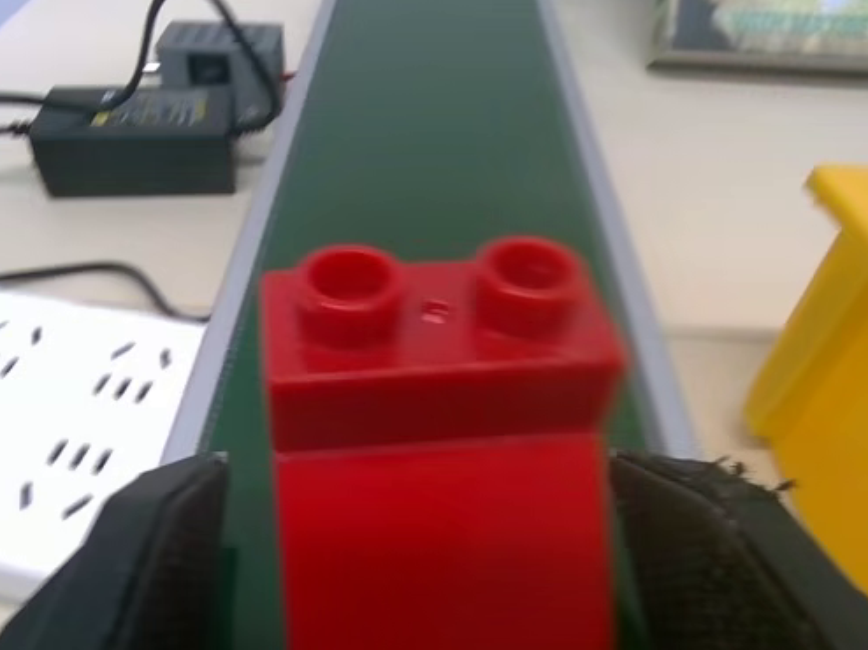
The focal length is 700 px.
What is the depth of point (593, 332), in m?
0.077
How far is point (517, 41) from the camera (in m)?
0.262
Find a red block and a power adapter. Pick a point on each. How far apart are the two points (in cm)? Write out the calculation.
Red block: at (440, 390), depth ≈ 7.7 cm
Power adapter: at (166, 143), depth ≈ 30.2 cm
Gap across the image ≈ 14.9 cm
Depth gap = 30.2 - 7.7 = 22.5 cm
Distance = sqrt(gap across the image^2 + depth gap^2) = sqrt(14.9^2 + 22.5^2) = 27.0 cm
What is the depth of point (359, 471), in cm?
8.1
